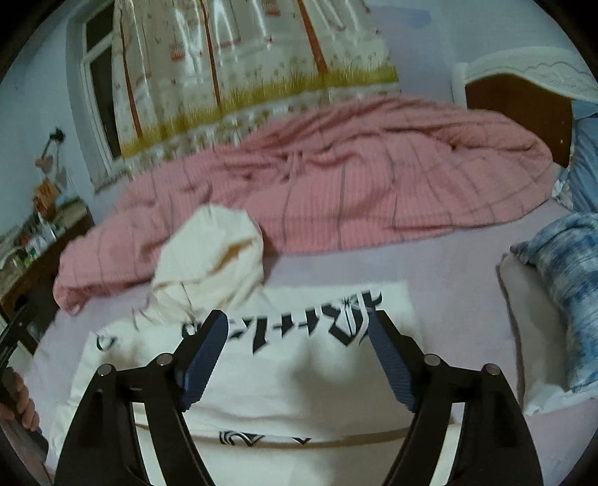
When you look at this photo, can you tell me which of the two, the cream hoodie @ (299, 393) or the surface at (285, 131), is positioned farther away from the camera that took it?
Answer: the surface at (285, 131)
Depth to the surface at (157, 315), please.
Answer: 38.4cm
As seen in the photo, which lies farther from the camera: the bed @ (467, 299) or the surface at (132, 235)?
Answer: the surface at (132, 235)
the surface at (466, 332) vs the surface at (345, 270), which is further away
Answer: the surface at (345, 270)
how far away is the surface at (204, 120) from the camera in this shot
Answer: 88.4cm
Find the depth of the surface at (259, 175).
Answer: 59.4cm
